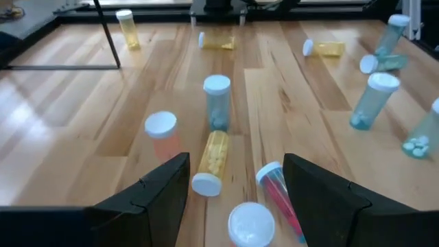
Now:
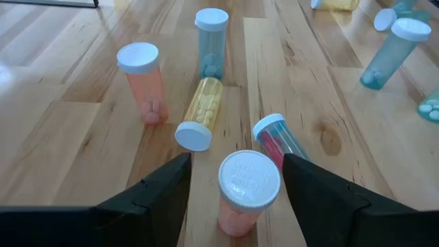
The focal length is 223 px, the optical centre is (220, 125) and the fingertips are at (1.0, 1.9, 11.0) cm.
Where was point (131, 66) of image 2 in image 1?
[155, 133]
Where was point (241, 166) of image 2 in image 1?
[245, 216]
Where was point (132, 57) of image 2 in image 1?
[156, 125]
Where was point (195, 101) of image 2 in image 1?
[207, 151]
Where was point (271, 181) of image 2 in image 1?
[268, 228]
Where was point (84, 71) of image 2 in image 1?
[112, 127]
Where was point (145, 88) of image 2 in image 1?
[166, 148]
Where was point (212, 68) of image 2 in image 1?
[219, 120]
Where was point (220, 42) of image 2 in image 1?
[224, 102]
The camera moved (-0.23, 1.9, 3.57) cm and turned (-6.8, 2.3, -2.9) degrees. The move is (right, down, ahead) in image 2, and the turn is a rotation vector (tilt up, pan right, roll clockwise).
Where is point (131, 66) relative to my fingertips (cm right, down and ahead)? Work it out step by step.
In image 1: (155, 133)
Lens distortion: small
With the camera's turn undone = (155, 133) rotated by (6.8, -2.3, 2.9) degrees = (145, 103)
Parallax in y = 103 − 66 = 37 px
Pixels from centre = 103 − 125 = -22 px
Depth = (focal length × move down − pixels from centre × move ahead) ÷ parallax = (223 × 1.9 − (-22) × 3.57) ÷ 37 = (423.7 − (-78.54)) ÷ 37 = 502.24 ÷ 37 = 13.6 cm
Right of the camera = (x − centre x) × depth ÷ focal length = (131 − 220) × 13.6 ÷ 223 = -5.4 cm
Down from the camera = (y − centre y) × depth ÷ focal length = (66 − 125) × 13.6 ÷ 223 = -3.6 cm
Offset = (right, down, depth) − fingertips = (-5.4, -3.6, 13.6) − (1.0, 1.9, 11.0) = (-6.4, -5.5, 2.6) cm
Would the fingertips close on that exact spot? no
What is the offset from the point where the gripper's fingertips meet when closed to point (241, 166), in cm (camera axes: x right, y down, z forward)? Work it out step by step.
In image 1: (245, 216)
Lens distortion: small, but there's too little parallax to triangulate reliably
Estimated depth ≈ 9.5 cm
Right of the camera = (x − centre x) × depth ÷ focal length = (241 − 220) × 9.5 ÷ 223 = 0.9 cm
Down from the camera = (y − centre y) × depth ÷ focal length = (166 − 125) × 9.5 ÷ 223 = 1.7 cm
Offset = (right, down, depth) − fingertips = (0.9, 1.7, 9.5) − (1.0, 1.9, 11.0) = (-0.1, -0.2, -1.5) cm
Would the fingertips close on that exact spot? yes
